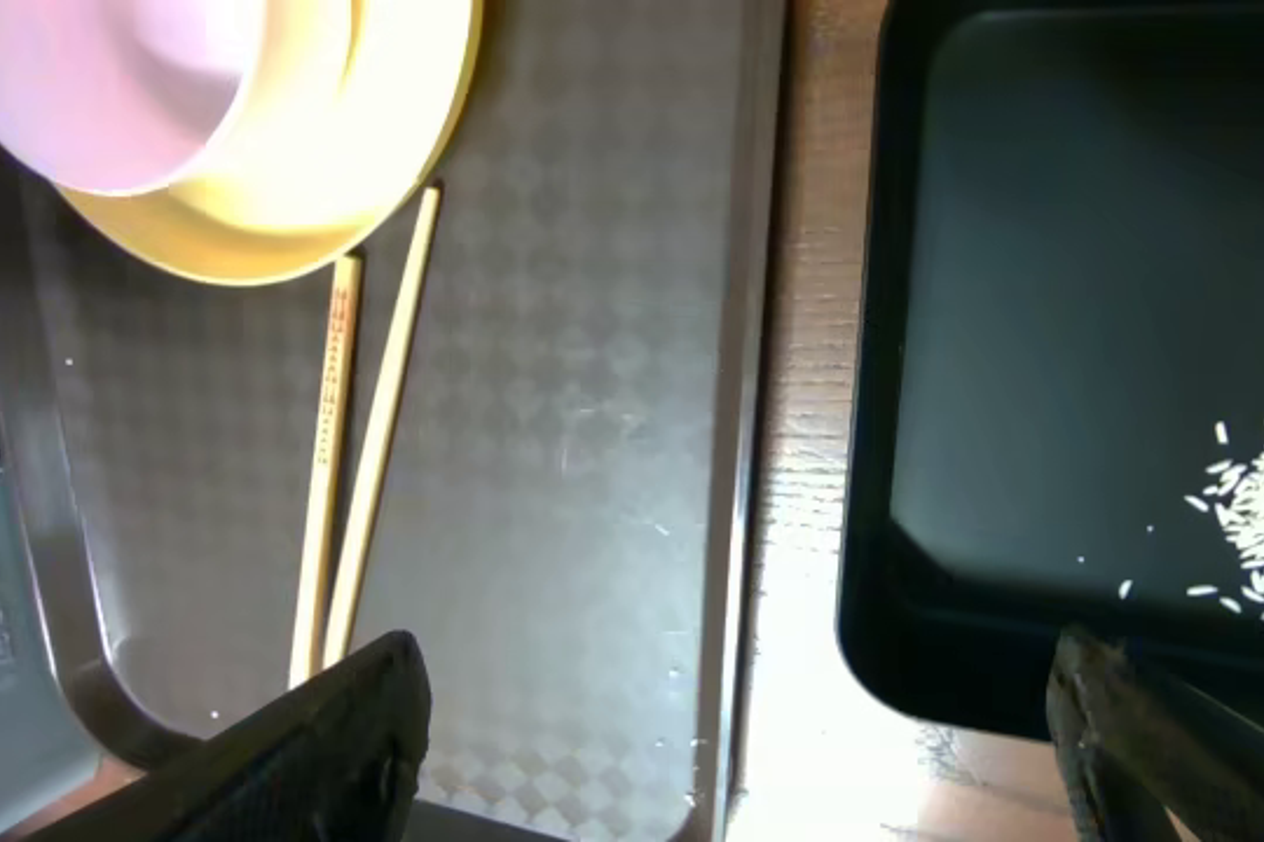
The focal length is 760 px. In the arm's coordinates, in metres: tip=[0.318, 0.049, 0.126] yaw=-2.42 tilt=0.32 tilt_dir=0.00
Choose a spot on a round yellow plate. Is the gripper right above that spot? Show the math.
Round yellow plate: pixel (249, 230)
Spot straight below the gripper: (837, 437)
Offset right in the image ≈ -0.196 m
Offset up in the image ≈ 0.060 m
Image right, in the arm's axes = (cos(yaw), sin(yaw)) = (cos(-2.42), sin(-2.42)) = (-0.751, -0.661)
Image up, in the arm's axes = (-sin(yaw), cos(yaw)) = (0.661, -0.751)
Move = offset right × image right + offset up × image up = -0.196 × (-0.751, -0.661) + 0.060 × (0.661, -0.751) = (0.187, 0.084) m
New position = tip + move = (0.318, 0.049) + (0.187, 0.084) = (0.505, 0.133) m
Length of the move = √(0.187² + 0.084²) = 0.205 m
Lined up (within 0.02 m)? 0.205 ≥ 0.02, so no
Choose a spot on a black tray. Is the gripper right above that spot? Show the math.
Black tray: pixel (1143, 155)
Spot straight below the gripper: (837, 437)
Offset right in the image ≈ 0.073 m
Offset up in the image ≈ 0.077 m
Image right, in the arm's axes = (cos(yaw), sin(yaw)) = (cos(-2.42), sin(-2.42)) = (-0.751, -0.661)
Image up, in the arm's axes = (-sin(yaw), cos(yaw)) = (0.661, -0.751)
Move = offset right × image right + offset up × image up = 0.073 × (-0.751, -0.661) + 0.077 × (0.661, -0.751) = (-0.004, -0.106) m
New position = tip + move = (0.318, 0.049) + (-0.004, -0.106) = (0.314, -0.057) m
Length of the move = √((-0.004)² + (-0.106)²) = 0.106 m
Lined up (within 0.02 m)? 0.106 ≥ 0.02, so no
